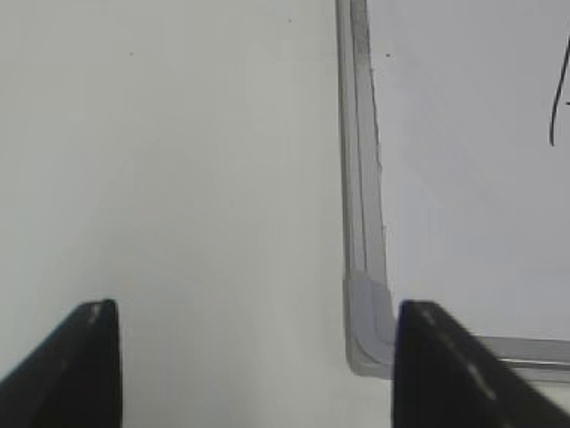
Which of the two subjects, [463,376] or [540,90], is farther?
[540,90]

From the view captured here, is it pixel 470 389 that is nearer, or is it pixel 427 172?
pixel 470 389

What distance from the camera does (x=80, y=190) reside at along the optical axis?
1.348 feet

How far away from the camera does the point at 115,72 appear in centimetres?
46.1

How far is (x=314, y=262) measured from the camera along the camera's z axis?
392 mm

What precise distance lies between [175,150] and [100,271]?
88 mm

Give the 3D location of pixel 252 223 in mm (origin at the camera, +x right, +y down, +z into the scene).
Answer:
(-18, 5, 403)

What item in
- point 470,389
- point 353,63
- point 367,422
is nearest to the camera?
point 470,389

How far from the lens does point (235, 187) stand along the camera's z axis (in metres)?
0.416

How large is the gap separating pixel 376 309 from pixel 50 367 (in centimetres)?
28.6

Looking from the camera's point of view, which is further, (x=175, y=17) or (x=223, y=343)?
(x=175, y=17)

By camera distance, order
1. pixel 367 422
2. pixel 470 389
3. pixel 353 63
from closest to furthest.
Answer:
pixel 470 389 → pixel 367 422 → pixel 353 63

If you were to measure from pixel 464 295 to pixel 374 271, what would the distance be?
4.5 centimetres

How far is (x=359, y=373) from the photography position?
360 mm

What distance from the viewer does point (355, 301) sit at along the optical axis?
37.4 cm

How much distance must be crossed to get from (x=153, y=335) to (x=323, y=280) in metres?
0.091

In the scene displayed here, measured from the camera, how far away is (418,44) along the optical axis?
47.6 cm

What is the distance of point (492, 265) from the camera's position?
15.34 inches

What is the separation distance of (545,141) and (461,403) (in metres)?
0.371

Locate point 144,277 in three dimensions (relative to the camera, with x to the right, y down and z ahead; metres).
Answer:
(-0.073, 0.033, 0.383)

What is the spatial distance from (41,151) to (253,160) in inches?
4.96

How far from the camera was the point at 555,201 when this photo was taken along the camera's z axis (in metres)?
0.412

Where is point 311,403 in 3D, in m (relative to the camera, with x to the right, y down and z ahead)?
(0.012, 0.087, 0.352)
